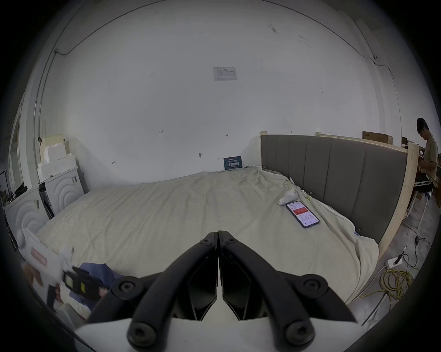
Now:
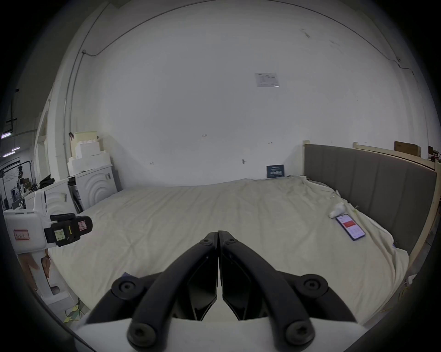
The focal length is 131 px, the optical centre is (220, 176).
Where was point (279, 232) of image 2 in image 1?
[221, 221]
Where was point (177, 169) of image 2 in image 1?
[137, 167]
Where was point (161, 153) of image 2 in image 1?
[121, 152]
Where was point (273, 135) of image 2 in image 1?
[229, 127]
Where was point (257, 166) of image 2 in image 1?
[215, 159]
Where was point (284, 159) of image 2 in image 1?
[241, 151]
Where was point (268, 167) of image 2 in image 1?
[225, 159]
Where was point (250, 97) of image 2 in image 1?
[206, 91]
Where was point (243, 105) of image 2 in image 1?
[199, 99]
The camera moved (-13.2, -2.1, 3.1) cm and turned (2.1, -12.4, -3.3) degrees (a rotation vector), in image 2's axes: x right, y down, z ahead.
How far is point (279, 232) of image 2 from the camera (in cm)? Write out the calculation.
Same point in image 1: (221, 221)
Lens distortion: too large to triangulate
Estimated depth ≈ 45.4 cm
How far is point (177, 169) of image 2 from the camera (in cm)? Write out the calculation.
Same point in image 1: (137, 167)
Lens distortion: too large to triangulate
Estimated depth ≈ 129.1 cm
